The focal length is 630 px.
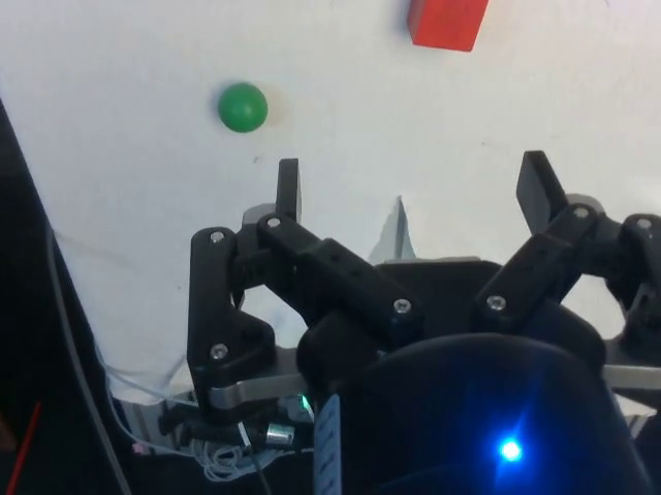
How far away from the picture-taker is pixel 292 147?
2.048ft

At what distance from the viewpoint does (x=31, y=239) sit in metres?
1.41

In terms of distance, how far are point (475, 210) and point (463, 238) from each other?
0.04 m

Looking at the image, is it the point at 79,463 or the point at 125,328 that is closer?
the point at 125,328

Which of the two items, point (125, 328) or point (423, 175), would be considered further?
point (125, 328)

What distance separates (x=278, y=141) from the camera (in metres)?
0.62

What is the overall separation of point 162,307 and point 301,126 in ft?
1.02

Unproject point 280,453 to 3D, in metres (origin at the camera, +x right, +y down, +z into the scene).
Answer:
(-0.080, 0.301, 0.974)

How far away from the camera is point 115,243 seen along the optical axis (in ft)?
2.31

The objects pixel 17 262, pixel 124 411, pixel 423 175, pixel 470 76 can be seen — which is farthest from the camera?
pixel 17 262

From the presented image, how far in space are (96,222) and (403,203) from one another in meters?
0.33

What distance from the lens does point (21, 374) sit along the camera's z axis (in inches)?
44.10

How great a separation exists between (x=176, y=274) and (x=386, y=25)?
374 mm

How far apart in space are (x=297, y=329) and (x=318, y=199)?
0.21 m

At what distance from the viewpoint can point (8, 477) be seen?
3.348 feet

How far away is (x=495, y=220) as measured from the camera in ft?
2.29

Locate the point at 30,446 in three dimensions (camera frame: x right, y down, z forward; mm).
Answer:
(-504, 313, 1057)

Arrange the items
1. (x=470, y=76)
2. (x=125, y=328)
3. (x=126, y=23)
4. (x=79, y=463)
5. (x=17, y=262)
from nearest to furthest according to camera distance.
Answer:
(x=126, y=23) < (x=470, y=76) < (x=125, y=328) < (x=79, y=463) < (x=17, y=262)

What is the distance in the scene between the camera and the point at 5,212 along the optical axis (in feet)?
4.77

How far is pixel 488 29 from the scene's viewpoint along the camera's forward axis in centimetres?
55.0

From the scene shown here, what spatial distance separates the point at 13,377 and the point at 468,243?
0.84 meters

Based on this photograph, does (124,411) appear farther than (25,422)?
No

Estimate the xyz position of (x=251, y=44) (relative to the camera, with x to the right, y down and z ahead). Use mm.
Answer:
(-71, -187, 551)
